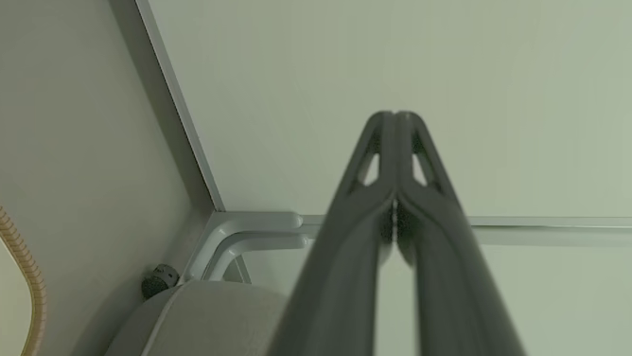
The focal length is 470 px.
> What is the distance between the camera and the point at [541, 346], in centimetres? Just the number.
111.8
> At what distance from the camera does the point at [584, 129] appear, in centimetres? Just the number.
70.3
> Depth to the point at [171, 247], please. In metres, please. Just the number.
0.965
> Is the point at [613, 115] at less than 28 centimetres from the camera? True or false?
false
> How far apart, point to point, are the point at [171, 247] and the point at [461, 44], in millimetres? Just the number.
670
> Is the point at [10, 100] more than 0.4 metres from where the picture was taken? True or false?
true
